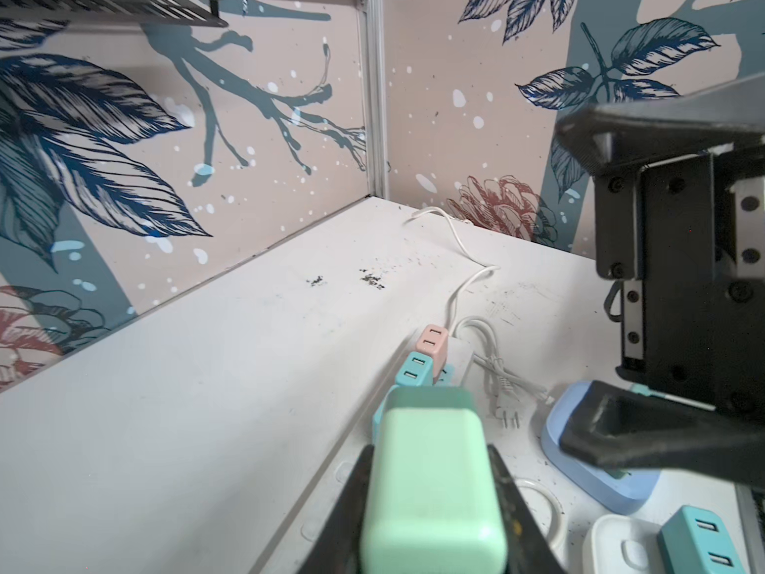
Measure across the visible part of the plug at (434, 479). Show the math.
Actual size: about 2.5 cm
Edge pixels: (369, 479), (493, 479)
Size in pixels = 493 - 369 = 124 px
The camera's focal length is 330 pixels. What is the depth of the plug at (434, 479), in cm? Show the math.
Depth = focal length * actual size / size in pixels = 330 * 2.5 / 124 = 6.7 cm
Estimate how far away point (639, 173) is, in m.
0.16
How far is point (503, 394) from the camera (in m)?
0.38
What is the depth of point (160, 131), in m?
0.48
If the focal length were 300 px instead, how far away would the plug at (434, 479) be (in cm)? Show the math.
Depth = focal length * actual size / size in pixels = 300 * 2.5 / 124 = 6.0 cm
